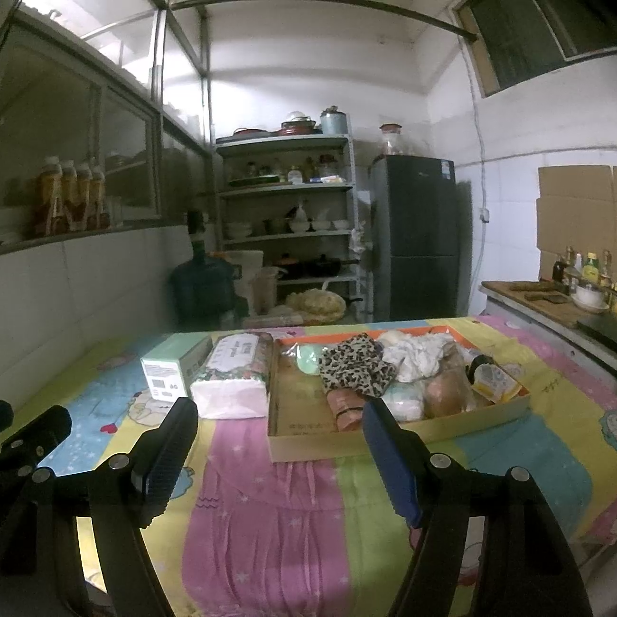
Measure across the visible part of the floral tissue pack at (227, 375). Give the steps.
True size ≈ 8.1 cm
Edge pixels: (198, 373), (269, 378)
Size in pixels = √((269 − 198)² + (378 − 373)²) = 71 px
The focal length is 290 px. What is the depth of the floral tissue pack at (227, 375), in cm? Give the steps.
Distance from the camera = focal length × true size ÷ size in pixels = 290 × 8.1 ÷ 71 = 33.1 cm
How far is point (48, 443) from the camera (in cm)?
10.1
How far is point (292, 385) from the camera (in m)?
0.379
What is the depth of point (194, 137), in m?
1.639
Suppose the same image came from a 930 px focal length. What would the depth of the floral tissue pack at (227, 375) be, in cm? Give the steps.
Distance from the camera = focal length × true size ÷ size in pixels = 930 × 8.1 ÷ 71 = 106.1 cm
